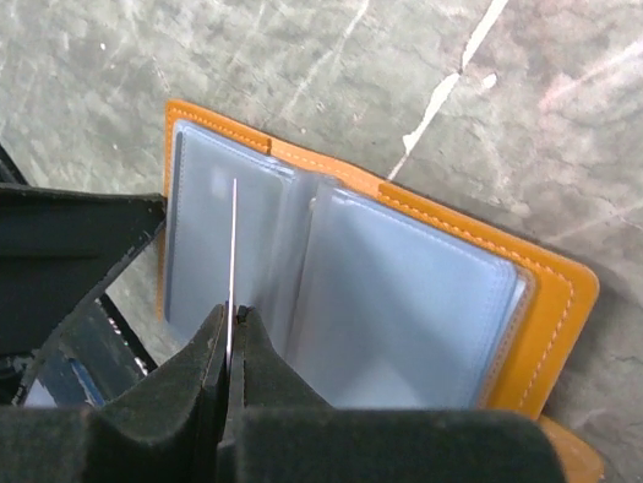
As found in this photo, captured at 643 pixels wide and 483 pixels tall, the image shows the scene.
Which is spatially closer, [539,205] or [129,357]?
[539,205]

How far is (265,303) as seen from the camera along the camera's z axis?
182 millimetres

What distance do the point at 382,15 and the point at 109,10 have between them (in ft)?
0.448

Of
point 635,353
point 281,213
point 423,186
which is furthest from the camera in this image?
point 281,213

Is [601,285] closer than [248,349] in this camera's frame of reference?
No

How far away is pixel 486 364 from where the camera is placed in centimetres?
14.0

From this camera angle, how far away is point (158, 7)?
20.0cm

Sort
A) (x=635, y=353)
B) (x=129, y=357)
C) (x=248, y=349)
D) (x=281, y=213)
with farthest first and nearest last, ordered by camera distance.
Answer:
(x=129, y=357)
(x=281, y=213)
(x=635, y=353)
(x=248, y=349)

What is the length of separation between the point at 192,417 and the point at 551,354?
9.3 cm

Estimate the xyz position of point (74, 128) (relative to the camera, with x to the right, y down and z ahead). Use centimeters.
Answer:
(-12.7, -5.8, 26.0)

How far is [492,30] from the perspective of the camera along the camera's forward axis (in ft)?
0.426

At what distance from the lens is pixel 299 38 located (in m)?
0.164

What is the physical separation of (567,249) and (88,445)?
122 millimetres

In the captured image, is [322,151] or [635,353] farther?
[322,151]

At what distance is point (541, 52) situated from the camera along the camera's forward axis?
125mm

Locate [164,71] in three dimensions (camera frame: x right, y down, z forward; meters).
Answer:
(-0.063, -0.067, 0.206)

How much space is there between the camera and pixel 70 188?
0.277m

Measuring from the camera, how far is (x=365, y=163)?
15.9 cm

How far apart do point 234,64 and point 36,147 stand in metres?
0.177

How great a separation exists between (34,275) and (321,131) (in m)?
0.113

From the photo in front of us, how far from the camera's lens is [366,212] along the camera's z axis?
153mm

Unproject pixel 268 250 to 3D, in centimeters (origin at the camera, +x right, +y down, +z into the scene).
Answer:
(-1.8, 0.3, 17.8)
